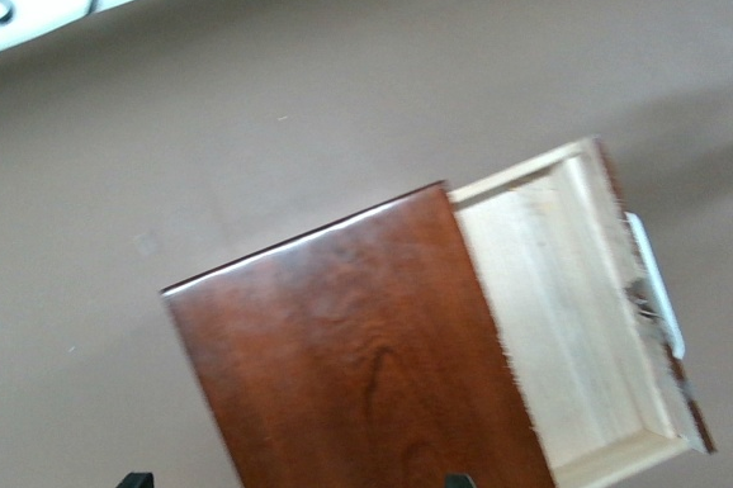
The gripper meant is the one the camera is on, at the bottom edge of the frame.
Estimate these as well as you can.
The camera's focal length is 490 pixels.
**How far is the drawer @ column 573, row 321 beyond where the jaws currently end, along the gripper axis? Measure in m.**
0.354

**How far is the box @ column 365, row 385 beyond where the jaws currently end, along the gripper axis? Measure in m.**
0.253

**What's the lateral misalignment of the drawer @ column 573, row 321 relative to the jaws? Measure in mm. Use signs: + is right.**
266

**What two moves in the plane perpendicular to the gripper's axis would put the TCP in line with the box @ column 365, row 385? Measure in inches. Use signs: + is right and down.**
[1.6, 1.3]

